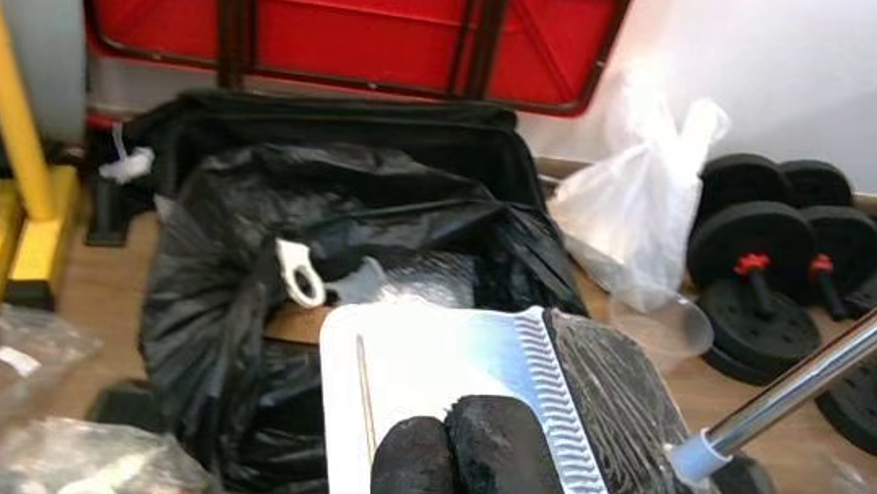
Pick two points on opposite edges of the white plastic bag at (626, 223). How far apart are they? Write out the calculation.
Actual size ≈ 29.4 cm
Opposite edges: (598, 282), (676, 121)
Apparent size = sqrt((676 - 598)^2 + (282 - 121)^2) = 179 px
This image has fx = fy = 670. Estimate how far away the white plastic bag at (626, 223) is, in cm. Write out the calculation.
Depth = focal length * actual size / apparent size = 670 * 29.4 / 179 = 110.0 cm
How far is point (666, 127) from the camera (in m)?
1.104
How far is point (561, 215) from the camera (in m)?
1.161
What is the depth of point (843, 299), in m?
1.240
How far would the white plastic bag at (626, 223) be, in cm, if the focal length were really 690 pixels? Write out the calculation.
Depth = focal length * actual size / apparent size = 690 * 29.4 / 179 = 113.3 cm
